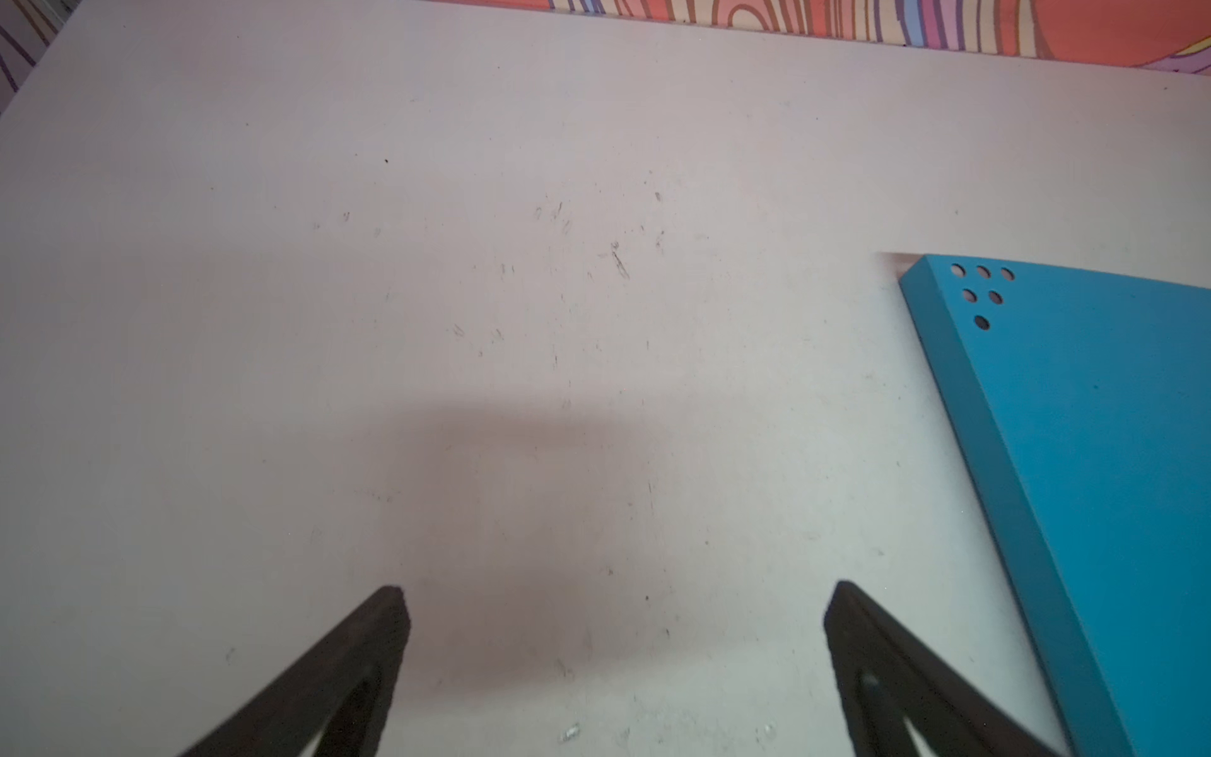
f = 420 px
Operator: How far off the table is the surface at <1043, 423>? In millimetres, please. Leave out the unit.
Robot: 17
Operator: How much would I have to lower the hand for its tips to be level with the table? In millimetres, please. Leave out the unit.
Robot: 66
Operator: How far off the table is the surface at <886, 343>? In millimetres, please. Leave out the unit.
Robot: 0
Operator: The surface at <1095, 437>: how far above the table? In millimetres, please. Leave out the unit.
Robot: 17
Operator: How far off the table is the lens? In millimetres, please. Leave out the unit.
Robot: 173
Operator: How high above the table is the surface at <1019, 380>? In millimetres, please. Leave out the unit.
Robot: 18
